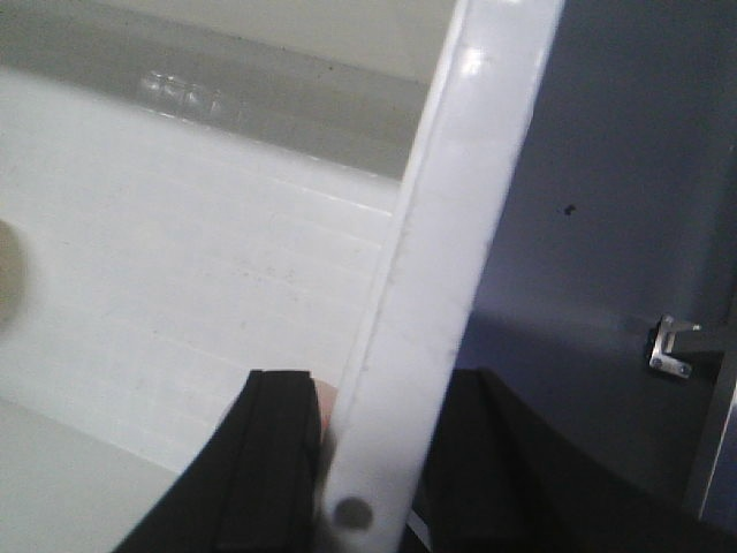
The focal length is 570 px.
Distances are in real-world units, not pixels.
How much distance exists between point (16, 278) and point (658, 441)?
1.08m

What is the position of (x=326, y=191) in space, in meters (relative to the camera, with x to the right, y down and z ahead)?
(-0.023, -0.037, 0.323)

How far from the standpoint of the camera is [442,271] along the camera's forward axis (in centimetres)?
9.5

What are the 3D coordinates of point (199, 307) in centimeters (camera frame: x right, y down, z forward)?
(-9.8, 2.9, 33.2)

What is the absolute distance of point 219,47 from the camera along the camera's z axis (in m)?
0.34

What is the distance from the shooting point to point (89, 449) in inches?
13.52

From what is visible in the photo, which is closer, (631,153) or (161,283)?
(161,283)

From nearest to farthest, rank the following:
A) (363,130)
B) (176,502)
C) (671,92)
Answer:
(176,502) < (363,130) < (671,92)

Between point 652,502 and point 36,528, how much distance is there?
0.28m

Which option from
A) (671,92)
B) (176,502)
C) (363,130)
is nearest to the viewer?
(176,502)

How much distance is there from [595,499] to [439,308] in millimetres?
35

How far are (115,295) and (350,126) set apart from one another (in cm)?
17.3

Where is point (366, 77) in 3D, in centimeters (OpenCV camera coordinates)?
(-0.1, -10.0, 31.6)

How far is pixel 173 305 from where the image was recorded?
0.33 metres

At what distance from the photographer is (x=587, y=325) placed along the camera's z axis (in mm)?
1089

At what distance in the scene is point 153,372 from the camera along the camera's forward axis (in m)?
0.33

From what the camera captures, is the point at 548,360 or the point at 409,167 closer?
the point at 409,167

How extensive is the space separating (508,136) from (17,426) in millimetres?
363

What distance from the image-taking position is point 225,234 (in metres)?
0.33

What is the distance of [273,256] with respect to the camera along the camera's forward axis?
325 millimetres

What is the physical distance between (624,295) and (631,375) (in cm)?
14.9

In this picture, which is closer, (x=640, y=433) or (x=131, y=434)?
(x=131, y=434)

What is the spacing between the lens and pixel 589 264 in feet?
3.58
